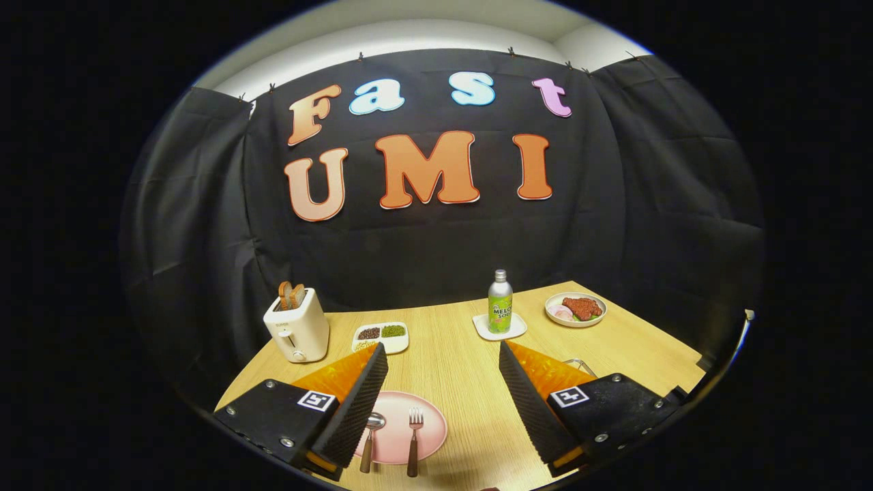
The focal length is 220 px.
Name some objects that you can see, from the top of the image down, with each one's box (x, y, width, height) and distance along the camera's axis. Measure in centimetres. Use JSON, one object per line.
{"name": "blue letter", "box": [349, 79, 56, 36], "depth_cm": 62.7}
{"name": "orange letter", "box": [288, 84, 53, 62], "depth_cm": 61.7}
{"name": "orange letter", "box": [375, 131, 104, 78], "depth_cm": 71.8}
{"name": "orange letter", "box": [513, 134, 39, 66], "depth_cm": 76.2}
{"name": "orange letter", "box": [284, 148, 65, 74], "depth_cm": 74.3}
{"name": "green bottle", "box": [488, 269, 24, 64], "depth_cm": 51.0}
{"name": "white toaster", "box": [263, 288, 66, 75], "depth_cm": 41.8}
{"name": "white divided dish", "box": [473, 312, 54, 29], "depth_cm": 55.5}
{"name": "white divided dish", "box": [351, 322, 58, 33], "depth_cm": 52.2}
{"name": "fork", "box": [406, 407, 18, 70], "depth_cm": 28.6}

